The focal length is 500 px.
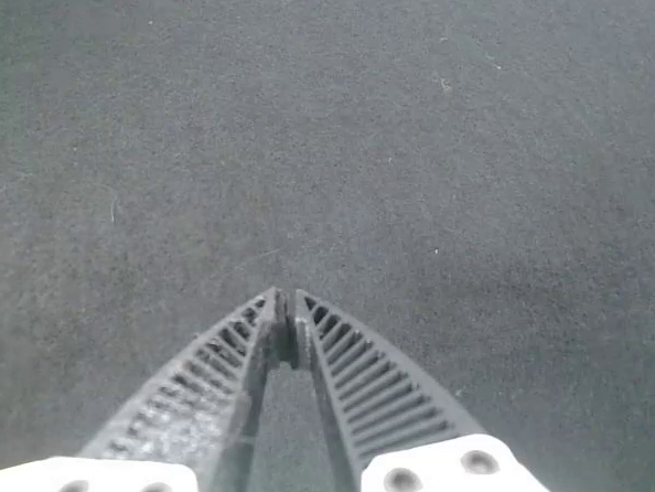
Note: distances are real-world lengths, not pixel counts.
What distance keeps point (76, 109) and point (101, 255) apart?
81mm

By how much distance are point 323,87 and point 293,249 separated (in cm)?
8.3

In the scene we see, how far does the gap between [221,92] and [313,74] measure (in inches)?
1.79

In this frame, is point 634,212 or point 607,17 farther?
point 607,17

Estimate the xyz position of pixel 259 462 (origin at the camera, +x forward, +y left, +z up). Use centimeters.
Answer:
(17.8, 2.4, -7.6)

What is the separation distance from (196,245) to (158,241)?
0.017 meters

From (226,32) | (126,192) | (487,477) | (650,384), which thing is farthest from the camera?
(226,32)

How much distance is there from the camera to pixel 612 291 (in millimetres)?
192

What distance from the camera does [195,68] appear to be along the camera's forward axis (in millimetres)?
247

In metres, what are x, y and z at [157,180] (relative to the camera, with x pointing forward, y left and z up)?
(0.225, 0.077, 0.030)

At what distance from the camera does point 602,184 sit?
20.8 centimetres

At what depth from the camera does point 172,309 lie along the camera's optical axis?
202 mm

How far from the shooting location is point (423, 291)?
0.197 metres

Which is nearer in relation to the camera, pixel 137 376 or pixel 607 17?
pixel 137 376

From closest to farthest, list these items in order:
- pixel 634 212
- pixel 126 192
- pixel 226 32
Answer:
pixel 634 212 < pixel 126 192 < pixel 226 32

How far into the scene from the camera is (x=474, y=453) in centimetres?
8.2

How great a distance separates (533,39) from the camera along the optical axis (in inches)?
9.41

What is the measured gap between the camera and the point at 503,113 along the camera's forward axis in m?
0.225

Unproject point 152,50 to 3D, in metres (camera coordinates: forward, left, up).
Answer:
(0.254, 0.089, 0.100)

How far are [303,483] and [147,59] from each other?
21.0 cm

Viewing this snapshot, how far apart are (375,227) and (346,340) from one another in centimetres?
10.0

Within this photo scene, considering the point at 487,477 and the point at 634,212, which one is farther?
the point at 634,212

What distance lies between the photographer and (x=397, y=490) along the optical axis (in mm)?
77
